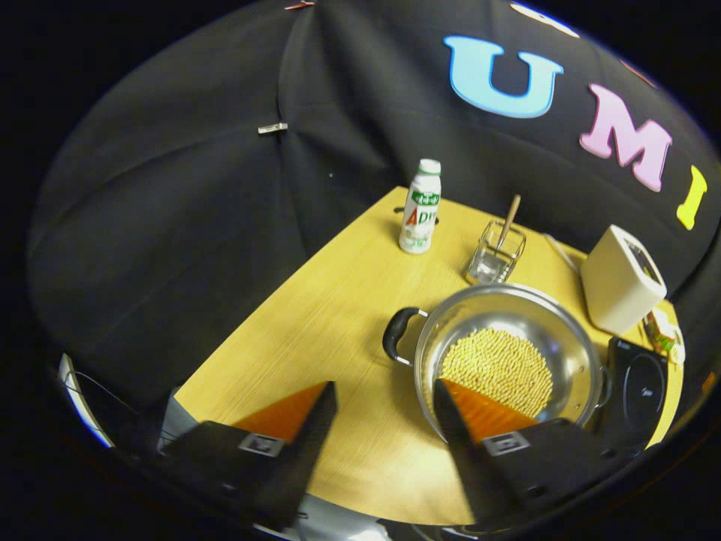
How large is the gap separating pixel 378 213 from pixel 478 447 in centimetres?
57.5

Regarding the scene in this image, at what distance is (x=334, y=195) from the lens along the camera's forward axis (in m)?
0.836

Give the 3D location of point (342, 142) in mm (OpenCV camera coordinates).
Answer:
(-69, -465, 670)

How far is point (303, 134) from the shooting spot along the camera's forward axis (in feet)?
2.187

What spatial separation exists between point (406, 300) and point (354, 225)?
247mm

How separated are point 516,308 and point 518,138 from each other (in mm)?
534

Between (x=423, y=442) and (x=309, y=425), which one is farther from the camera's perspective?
(x=423, y=442)

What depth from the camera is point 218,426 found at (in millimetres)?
70

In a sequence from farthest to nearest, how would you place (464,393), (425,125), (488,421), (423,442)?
(425,125) > (423,442) > (464,393) > (488,421)

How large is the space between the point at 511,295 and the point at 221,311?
76.4 centimetres

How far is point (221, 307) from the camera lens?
661 mm

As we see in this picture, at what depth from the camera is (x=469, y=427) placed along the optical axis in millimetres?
77

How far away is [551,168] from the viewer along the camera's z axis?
0.450m

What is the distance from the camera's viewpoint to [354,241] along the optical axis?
48.7 centimetres

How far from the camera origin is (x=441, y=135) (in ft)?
1.821

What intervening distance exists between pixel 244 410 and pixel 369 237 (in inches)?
16.64

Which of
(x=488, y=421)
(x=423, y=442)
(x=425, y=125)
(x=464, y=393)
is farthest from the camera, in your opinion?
(x=425, y=125)

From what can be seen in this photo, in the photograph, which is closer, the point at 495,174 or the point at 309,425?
the point at 309,425

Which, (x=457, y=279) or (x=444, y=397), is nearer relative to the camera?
(x=444, y=397)

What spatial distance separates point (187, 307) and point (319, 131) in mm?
729

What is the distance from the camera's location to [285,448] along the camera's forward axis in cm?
6.7

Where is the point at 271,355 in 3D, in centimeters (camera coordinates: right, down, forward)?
(-12.2, 12.8, 29.0)

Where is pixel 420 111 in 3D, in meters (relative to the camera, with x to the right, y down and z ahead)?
(0.155, -0.510, 0.521)
